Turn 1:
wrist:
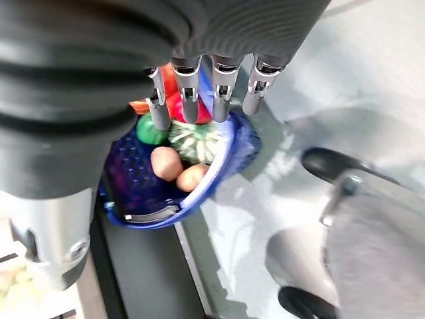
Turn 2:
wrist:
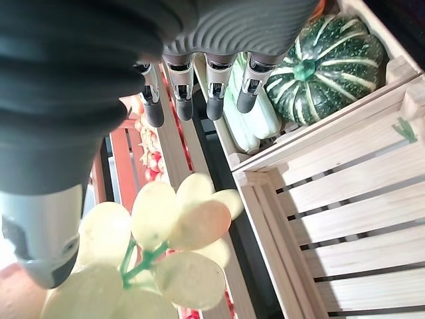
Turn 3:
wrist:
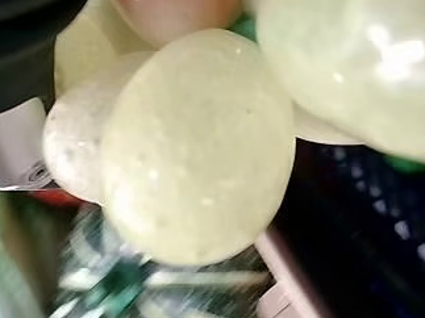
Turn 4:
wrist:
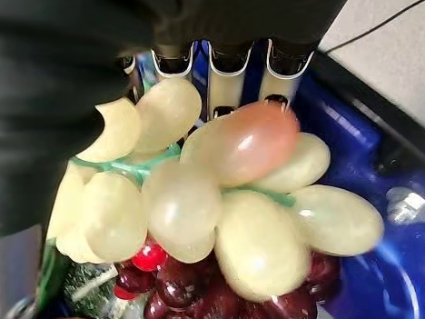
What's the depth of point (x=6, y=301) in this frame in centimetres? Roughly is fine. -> 6
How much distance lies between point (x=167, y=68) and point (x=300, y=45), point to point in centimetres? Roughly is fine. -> 5
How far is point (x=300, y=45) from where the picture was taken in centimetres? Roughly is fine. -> 10
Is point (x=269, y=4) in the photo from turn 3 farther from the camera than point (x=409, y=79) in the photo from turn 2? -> No
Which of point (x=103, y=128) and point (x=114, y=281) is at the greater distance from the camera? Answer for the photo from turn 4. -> point (x=114, y=281)
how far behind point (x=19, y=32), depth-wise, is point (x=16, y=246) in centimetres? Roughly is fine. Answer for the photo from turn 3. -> 39
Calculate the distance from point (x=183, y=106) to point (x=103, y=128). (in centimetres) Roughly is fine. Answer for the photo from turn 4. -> 6
